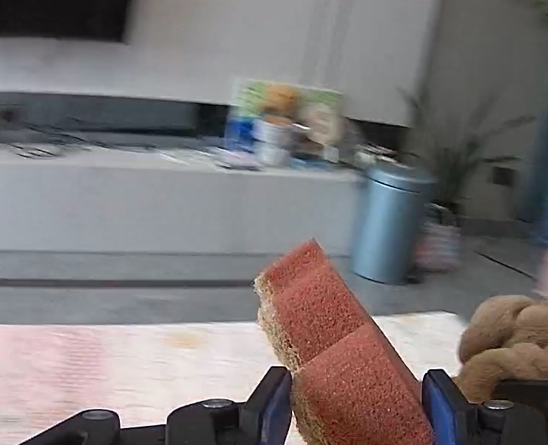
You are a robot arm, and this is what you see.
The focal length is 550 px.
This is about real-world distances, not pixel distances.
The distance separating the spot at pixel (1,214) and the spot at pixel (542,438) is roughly 6.0ft.
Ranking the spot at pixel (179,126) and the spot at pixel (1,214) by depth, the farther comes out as the spot at pixel (179,126).
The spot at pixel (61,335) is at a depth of 2.1ft.
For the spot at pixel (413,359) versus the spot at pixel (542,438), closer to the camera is the spot at pixel (542,438).
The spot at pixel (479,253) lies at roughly 7.6ft from the camera.
